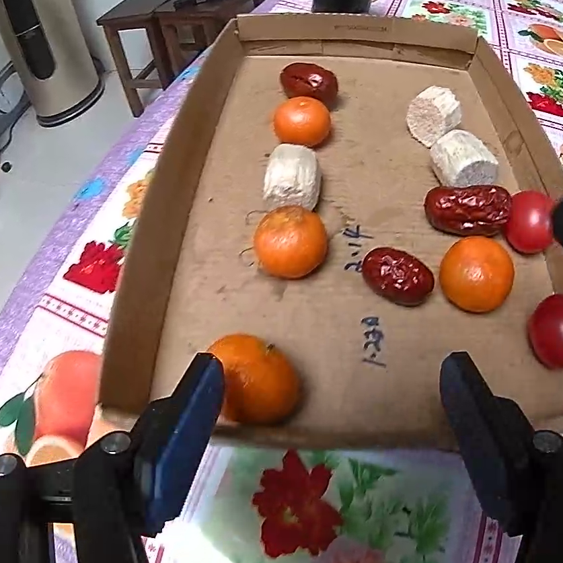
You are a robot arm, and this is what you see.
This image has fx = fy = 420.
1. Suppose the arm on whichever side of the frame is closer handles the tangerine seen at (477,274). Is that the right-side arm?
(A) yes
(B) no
A
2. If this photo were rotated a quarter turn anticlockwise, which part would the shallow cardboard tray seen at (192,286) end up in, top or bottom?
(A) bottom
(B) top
A
